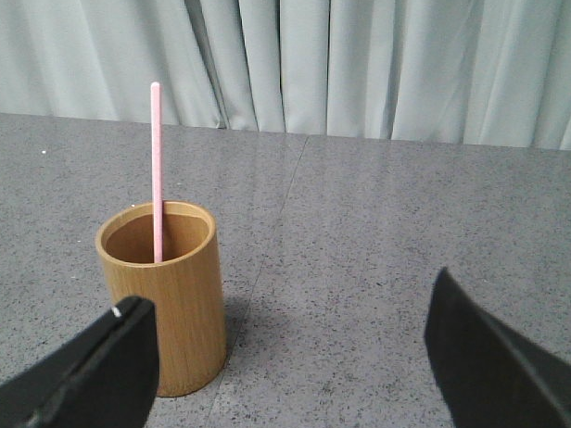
Estimate depth: point (209, 220). -> Point (209, 220) is at a depth of 33.5 centimetres.
Give me the range from the camera to point (121, 407). -> The depth of point (121, 407) is 9.6 centimetres.
Is point (64, 132) less than 42 centimetres from the camera? -> no
is the camera less than 100 centimetres away from point (556, 217) -> yes
Looking at this photo, is point (32, 257) or point (481, 149) farther from where the picture was taken? -> Measured from the camera, the farther of point (32, 257) and point (481, 149) is point (481, 149).
Depth estimate for point (316, 275), please. -> Point (316, 275) sits 47.8 centimetres from the camera.
how far apart point (209, 220) and point (481, 149) -> The distance separating point (209, 220) and point (481, 149) is roughly 54.3 centimetres.
